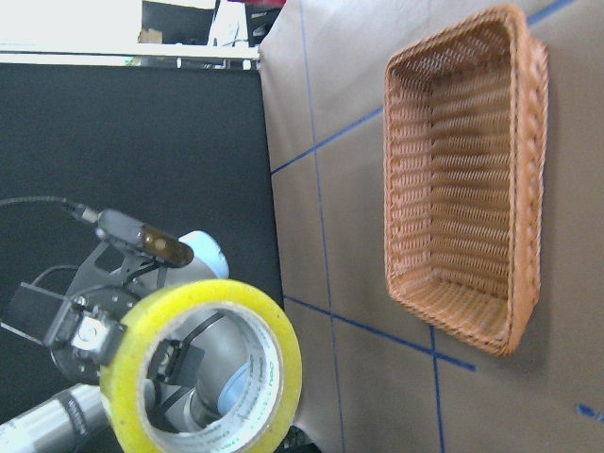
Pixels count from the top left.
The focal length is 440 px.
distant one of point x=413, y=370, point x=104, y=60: Point x=104, y=60
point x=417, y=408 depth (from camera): 0.73 m
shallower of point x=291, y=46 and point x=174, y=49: Point x=291, y=46
